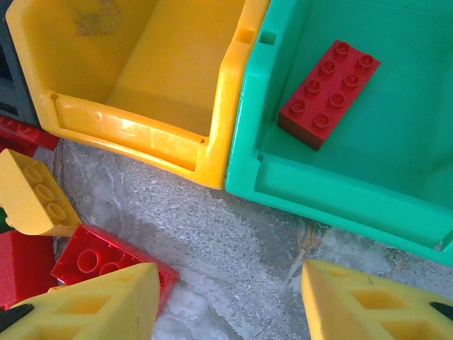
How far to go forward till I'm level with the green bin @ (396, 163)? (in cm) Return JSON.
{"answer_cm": 8.4}
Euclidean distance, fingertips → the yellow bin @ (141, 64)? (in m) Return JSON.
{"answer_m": 0.177}
